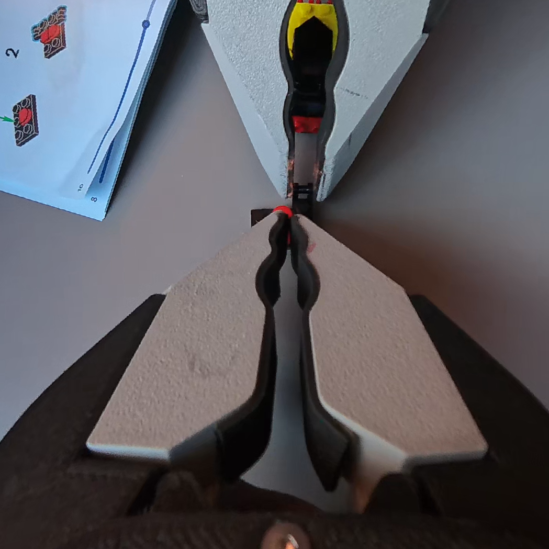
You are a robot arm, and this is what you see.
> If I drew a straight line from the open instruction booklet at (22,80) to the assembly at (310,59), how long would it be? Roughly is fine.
0.12 m
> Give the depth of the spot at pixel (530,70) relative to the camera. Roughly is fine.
0.18 m
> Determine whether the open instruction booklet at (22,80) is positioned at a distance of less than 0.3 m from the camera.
yes
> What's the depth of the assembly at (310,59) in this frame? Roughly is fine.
0.17 m
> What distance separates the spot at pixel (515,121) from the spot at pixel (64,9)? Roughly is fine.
0.19 m
